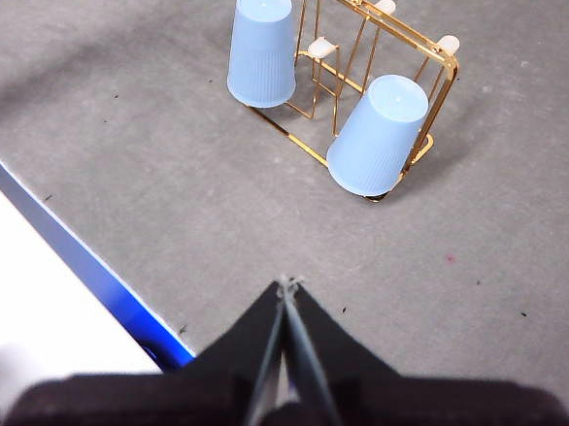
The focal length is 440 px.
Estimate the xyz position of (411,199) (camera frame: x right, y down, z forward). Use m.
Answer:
(0.148, -0.016, 0.510)

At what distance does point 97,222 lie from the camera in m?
0.475

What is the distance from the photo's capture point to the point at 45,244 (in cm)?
46.8

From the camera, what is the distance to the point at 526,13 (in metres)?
0.669

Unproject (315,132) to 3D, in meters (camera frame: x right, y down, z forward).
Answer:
(0.038, -0.101, 0.547)

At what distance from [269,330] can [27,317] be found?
16.60 inches

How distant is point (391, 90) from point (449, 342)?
0.827ft

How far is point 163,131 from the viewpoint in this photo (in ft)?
1.757

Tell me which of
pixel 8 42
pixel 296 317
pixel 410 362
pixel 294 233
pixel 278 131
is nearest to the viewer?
pixel 296 317

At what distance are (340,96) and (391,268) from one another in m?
0.242

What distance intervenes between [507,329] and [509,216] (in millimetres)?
132

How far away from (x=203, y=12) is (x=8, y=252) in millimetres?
413

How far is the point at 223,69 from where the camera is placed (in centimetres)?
58.8

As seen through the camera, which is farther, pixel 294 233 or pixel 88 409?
pixel 294 233

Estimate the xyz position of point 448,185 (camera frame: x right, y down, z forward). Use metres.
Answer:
(0.195, -0.032, 0.520)

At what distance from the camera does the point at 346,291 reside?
456mm

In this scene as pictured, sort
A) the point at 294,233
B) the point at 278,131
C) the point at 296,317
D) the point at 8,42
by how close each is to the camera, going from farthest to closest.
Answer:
the point at 8,42 > the point at 278,131 > the point at 294,233 > the point at 296,317

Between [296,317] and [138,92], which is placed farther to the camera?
[138,92]

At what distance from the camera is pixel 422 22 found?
25.54 inches

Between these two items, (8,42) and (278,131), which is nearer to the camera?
(278,131)

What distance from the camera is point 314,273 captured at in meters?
0.463

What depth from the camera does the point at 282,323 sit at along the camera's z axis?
0.111 metres

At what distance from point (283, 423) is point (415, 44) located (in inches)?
14.91
